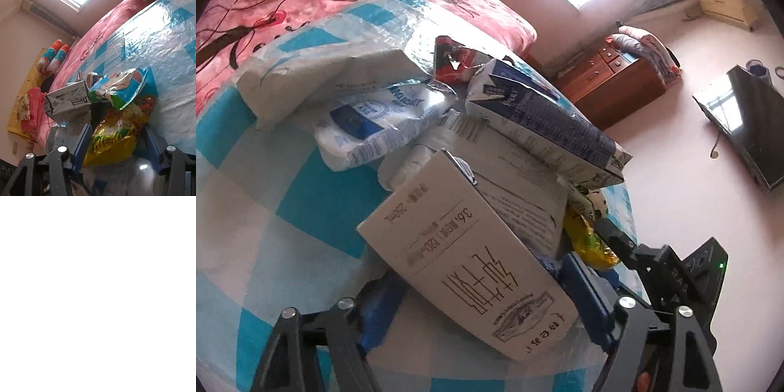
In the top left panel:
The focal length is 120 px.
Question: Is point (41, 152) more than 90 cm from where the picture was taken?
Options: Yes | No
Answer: Yes

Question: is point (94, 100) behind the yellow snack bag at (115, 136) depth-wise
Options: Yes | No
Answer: Yes

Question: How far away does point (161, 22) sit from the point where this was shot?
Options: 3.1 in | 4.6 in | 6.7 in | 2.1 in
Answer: 6.7 in

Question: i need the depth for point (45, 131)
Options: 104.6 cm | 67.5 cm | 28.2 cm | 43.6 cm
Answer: 104.6 cm

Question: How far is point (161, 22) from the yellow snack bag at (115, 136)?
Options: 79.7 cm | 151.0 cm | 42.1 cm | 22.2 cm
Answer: 22.2 cm

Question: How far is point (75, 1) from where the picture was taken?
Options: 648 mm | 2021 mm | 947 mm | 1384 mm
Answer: 2021 mm

